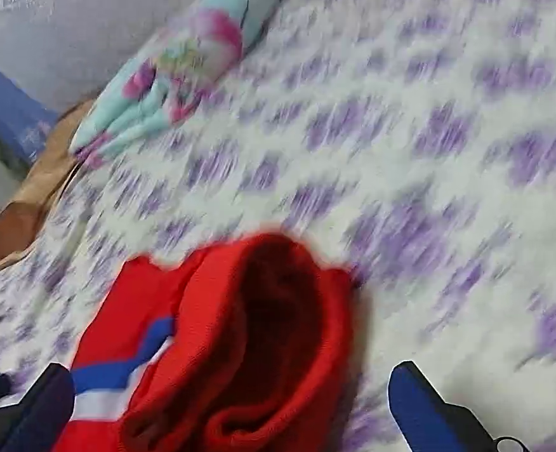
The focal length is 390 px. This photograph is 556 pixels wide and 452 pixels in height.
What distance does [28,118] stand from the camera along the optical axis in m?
1.361

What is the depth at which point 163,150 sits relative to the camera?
522 mm

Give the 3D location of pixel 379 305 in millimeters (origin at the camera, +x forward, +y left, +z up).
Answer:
(183, -50, -38)

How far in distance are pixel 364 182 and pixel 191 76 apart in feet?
1.337

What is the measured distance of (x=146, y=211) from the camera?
16.51 inches

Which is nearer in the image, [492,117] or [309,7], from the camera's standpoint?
[492,117]

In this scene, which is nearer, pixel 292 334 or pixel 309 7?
pixel 292 334

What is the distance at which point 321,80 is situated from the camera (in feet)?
1.380

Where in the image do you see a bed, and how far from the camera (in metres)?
(515, 155), 0.189 metres

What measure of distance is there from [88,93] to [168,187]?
3.064ft

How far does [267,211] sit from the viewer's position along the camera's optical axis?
1.000 feet

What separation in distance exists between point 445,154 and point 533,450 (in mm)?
174

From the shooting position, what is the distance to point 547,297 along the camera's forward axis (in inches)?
5.12

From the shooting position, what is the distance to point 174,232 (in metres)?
0.381

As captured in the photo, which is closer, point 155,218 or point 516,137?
point 516,137

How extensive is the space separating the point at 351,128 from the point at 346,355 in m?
0.204

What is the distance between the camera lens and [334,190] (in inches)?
10.64

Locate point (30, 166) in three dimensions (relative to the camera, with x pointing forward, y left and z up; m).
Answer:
(1.602, 1.181, 0.315)
